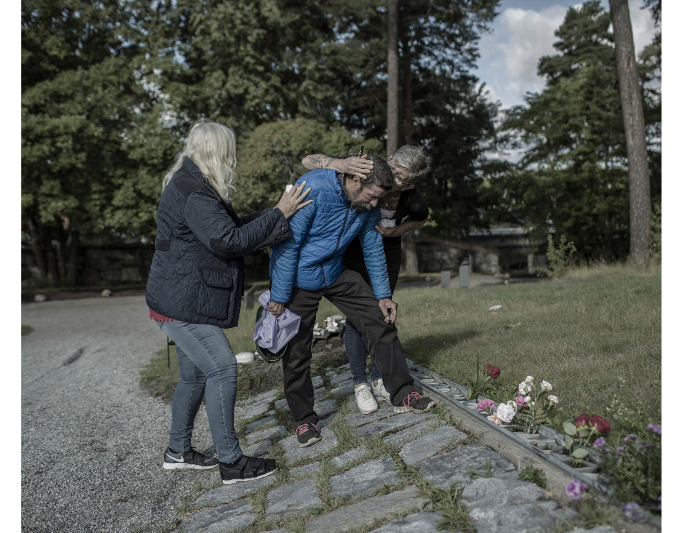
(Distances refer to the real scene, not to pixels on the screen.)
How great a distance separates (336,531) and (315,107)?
736 inches

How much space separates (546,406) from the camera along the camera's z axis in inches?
125

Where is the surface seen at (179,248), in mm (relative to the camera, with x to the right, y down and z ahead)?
(-967, -107, 3068)

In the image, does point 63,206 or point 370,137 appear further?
point 370,137

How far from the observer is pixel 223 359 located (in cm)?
309

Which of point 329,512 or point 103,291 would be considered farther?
point 103,291

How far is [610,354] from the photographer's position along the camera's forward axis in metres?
4.20

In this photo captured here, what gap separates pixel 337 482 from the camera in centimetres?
302

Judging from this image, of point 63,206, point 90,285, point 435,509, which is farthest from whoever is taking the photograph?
point 90,285

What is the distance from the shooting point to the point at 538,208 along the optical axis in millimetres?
18703

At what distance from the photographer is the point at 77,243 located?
67.3ft

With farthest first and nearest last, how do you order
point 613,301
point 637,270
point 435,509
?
point 637,270 > point 613,301 > point 435,509

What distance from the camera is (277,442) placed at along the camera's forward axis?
388 centimetres

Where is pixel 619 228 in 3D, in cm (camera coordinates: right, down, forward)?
(945, -129, 1744)

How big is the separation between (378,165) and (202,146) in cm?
110

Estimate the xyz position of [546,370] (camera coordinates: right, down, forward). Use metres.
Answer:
(1.57, 0.79, 3.92)

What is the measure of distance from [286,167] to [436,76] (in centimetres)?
967

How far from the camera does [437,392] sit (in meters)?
3.83

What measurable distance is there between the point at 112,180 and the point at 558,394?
18.0m

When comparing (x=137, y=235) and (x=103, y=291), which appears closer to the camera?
(x=103, y=291)

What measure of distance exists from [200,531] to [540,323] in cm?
425

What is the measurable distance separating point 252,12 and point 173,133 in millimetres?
5130

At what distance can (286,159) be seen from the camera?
15.5 meters
